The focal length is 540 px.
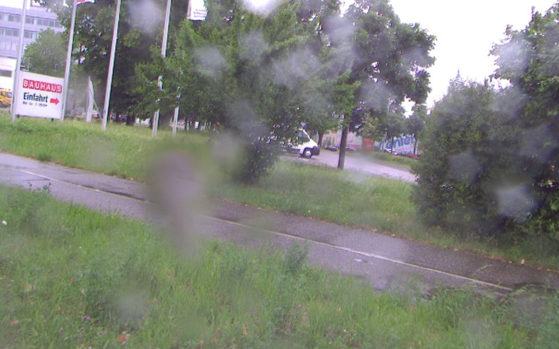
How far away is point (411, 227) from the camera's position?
10.3 meters

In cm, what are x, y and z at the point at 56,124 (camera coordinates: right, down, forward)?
(-1009, -217, 2450)

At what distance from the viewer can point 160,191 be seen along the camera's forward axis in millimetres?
11643

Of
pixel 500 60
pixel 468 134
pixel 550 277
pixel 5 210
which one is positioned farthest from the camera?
pixel 500 60

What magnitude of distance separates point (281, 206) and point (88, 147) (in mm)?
8191

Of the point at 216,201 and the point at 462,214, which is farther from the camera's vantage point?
the point at 216,201

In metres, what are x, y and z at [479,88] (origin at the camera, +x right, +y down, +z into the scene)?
(3.72, -1.55, 9.88)

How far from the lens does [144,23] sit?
45.4m

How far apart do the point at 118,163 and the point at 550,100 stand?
10845mm

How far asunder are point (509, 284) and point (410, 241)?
7.91ft

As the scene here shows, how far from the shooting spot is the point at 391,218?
1066 cm

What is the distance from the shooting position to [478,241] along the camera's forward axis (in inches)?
373

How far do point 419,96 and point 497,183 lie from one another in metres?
11.1

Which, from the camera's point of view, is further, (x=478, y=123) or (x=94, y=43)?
(x=94, y=43)

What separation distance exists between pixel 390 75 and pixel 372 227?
9.85m

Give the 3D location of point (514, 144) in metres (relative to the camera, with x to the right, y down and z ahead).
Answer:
(4.01, -0.51, 9.12)

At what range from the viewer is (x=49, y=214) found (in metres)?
6.92

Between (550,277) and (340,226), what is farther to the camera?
(340,226)

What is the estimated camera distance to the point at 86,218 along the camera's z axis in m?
7.22

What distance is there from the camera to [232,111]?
496 inches

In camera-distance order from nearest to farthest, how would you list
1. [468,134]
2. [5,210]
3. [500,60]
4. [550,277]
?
1. [5,210]
2. [550,277]
3. [468,134]
4. [500,60]

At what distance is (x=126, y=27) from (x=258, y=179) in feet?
139

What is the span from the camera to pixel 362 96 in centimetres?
1796
